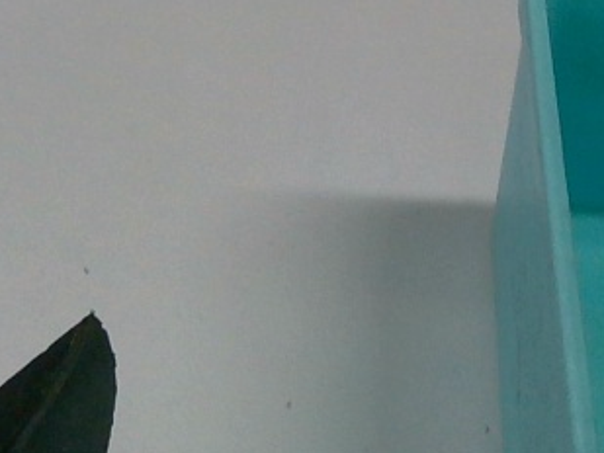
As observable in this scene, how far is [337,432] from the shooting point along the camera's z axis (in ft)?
0.693

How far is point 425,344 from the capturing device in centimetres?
22.1

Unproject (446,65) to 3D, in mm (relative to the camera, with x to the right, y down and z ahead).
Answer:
(50, -55, 267)

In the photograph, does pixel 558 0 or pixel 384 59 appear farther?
pixel 384 59

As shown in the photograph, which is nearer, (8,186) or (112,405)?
(112,405)

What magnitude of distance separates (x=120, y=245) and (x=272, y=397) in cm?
6.5

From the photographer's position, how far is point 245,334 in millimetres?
225

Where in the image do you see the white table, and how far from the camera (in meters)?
(124, 73), 0.271 meters

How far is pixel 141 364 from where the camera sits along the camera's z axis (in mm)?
223

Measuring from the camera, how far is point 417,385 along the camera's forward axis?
21.5 cm

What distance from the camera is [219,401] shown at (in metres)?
0.217

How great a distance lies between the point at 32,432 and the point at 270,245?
0.517ft

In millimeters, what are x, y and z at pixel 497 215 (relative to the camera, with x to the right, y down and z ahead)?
(56, -3, 224)

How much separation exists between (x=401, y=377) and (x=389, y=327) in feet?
0.048

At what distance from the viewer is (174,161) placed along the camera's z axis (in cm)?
25.3

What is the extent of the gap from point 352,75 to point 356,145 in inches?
1.14

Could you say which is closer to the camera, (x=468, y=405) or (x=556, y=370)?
(x=556, y=370)

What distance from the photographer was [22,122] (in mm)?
262
